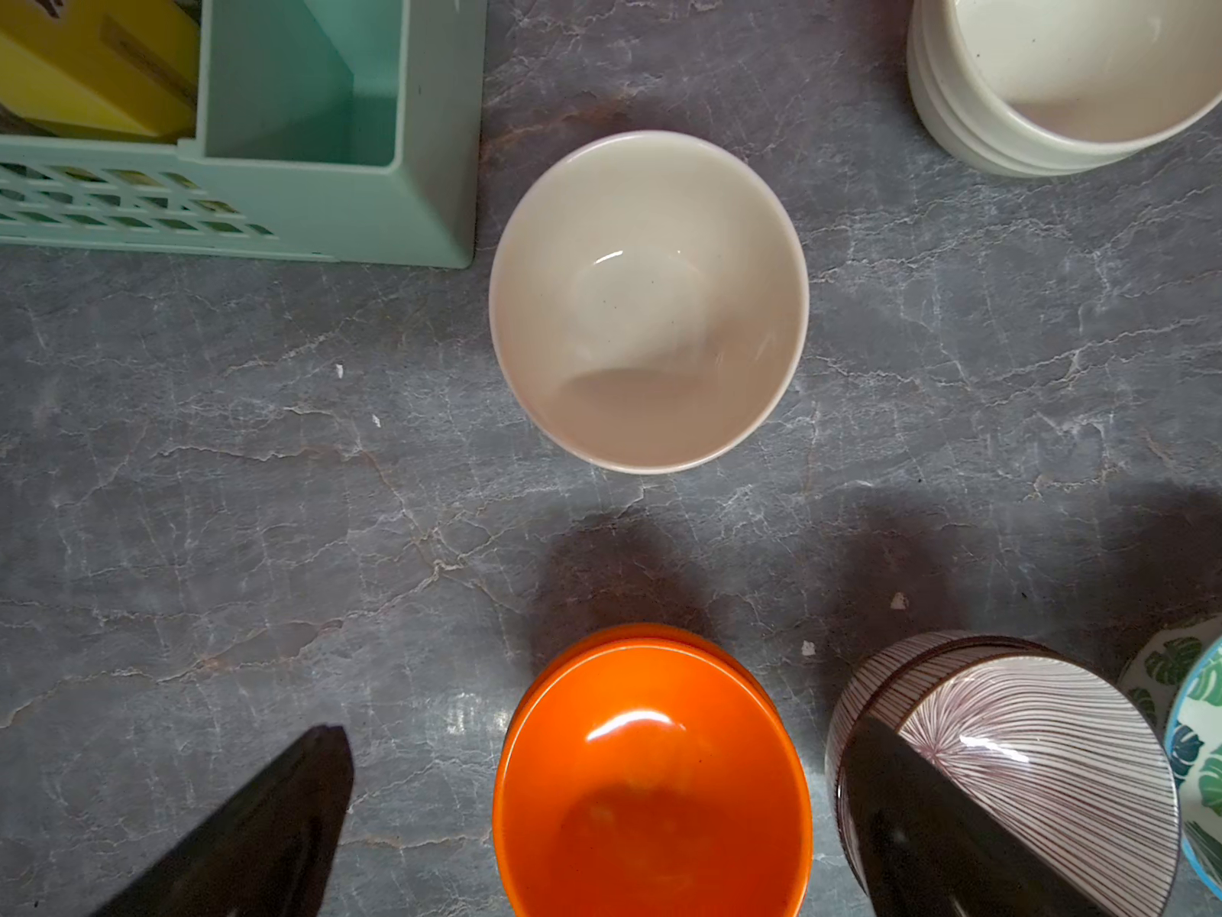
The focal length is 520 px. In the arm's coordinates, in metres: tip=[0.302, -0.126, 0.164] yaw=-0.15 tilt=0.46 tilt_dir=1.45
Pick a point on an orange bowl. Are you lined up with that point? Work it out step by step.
Orange bowl: at (648, 791)
Spot straight below the gripper: (601, 564)
Error right in the image ≈ 0.020 m
Error up in the image ≈ -0.088 m
Image right, in the arm's axes = (cos(yaw), sin(yaw)) = (cos(-0.15), sin(-0.15)) = (0.989, -0.149)
Image up, in the arm's axes = (-sin(yaw), cos(yaw)) = (0.149, 0.989)
Move = error right × image right + error up × image up = 0.020 × (0.989, -0.149) + (-0.088) × (0.149, 0.989) = (0.007, -0.090) m
Goal = tip + move = (0.302, -0.126) + (0.007, -0.090) = (0.309, -0.216) m
Distance to move = √(0.007² + (-0.090)²) = 0.090 m
Lined up (within 0.02 m)? 0.090 ≥ 0.02, so no
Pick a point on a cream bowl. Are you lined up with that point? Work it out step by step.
Cream bowl: at (648, 284)
Spot straight below the gripper: (601, 564)
Error right in the image ≈ 0.023 m
Error up in the image ≈ 0.123 m
Image right, in the arm's axes = (cos(yaw), sin(yaw)) = (cos(-0.15), sin(-0.15)) = (0.989, -0.149)
Image up, in the arm's axes = (-sin(yaw), cos(yaw)) = (0.149, 0.989)
Move = error right × image right + error up × image up = 0.023 × (0.989, -0.149) + 0.123 × (0.149, 0.989) = (0.041, 0.118) m
Goal = tip + move = (0.302, -0.126) + (0.041, 0.118) = (0.343, -0.008) m
Distance to move = √(0.041² + 0.118²) = 0.125 m
Lined up (within 0.02 m)? 0.125 ≥ 0.02, so no
